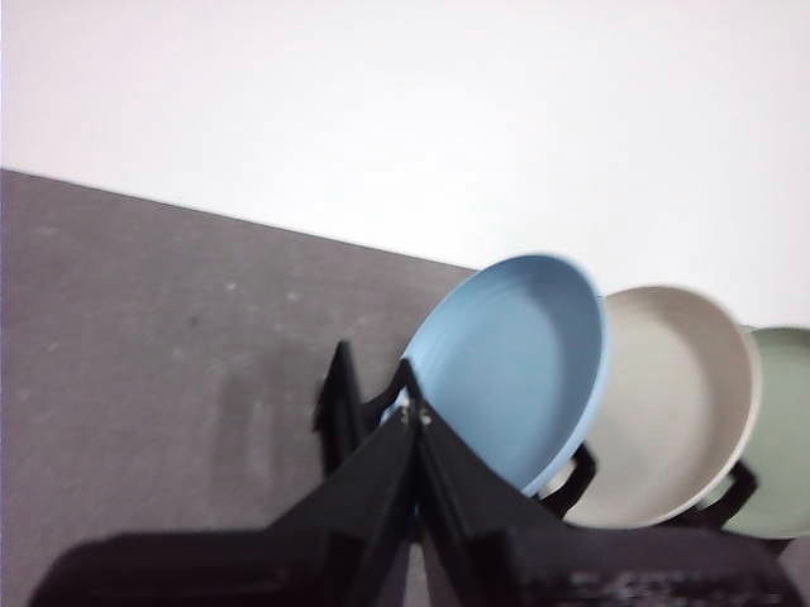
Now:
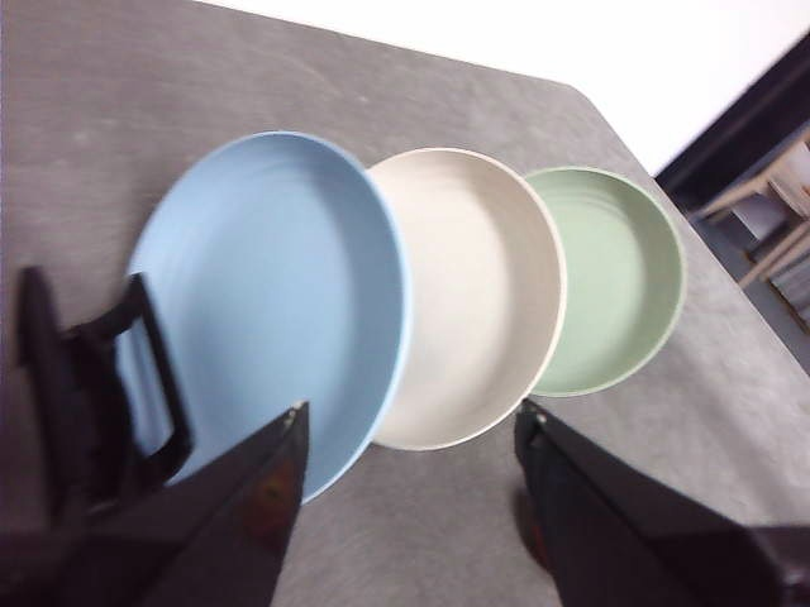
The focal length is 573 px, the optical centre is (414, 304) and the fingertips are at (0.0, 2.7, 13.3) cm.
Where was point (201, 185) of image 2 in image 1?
[451, 306]
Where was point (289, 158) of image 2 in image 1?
[519, 278]
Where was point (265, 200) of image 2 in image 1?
[498, 311]
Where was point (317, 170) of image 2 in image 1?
[540, 283]
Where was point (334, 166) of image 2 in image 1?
[558, 276]
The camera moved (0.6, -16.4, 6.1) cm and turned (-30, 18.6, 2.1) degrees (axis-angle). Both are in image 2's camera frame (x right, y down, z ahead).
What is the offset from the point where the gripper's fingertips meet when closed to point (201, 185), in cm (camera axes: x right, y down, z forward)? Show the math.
Same point in image 1: (451, 306)
Lens distortion: small
Corrected for the turn = (451, 306) rotated by (30, -18.6, -2.1) degrees = (241, -31)
Parallax in y = -31 - 185 = -216 px
Pixels from centre = -31 - 304 = -335 px
Depth = (focal length * move down - pixels from centre * move ahead) / parallax = (573 * (-16.4) - (-335) * 6.1) / (-216) = (-9397.2 - (-2043.5)) / (-216) = -7353.7 / (-216) = 34.0 cm
Right of the camera = (x - centre x) * depth / focal length = (201 - 414) * 34.0 / 573 = -12.6 cm
Down from the camera = (y - centre y) * depth / focal length = (185 - 304) * 34.0 / 573 = -7.1 cm
Offset = (right, down, depth) - fingertips = (-12.6, -7.1, 34.0) - (0.0, 2.7, 13.3) = (-12.6, -9.8, 20.7) cm
If I closed now, would that point be between the fingertips? no
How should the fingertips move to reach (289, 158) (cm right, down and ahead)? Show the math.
Same point in image 1: (519, 278)
Lens distortion: small
Corrected for the turn = (519, 278) rotated by (30, -18.6, -2.1) degrees = (321, -65)
Parallax in y = -65 - 158 = -223 px
Pixels from centre = -65 - 304 = -369 px
Depth = (focal length * move down - pixels from centre * move ahead) / parallax = (573 * (-16.4) - (-369) * 6.1) / (-223) = (-9397.2 - (-2250.9)) / (-223) = -7146.3 / (-223) = 32.0 cm
Right of the camera = (x - centre x) * depth / focal length = (289 - 414) * 32.0 / 573 = -7.0 cm
Down from the camera = (y - centre y) * depth / focal length = (158 - 304) * 32.0 / 573 = -8.2 cm
Offset = (right, down, depth) - fingertips = (-7.0, -8.2, 32.0) - (0.0, 2.7, 13.3) = (-7.0, -10.9, 18.7) cm
If I closed now, would that point be between the fingertips? no
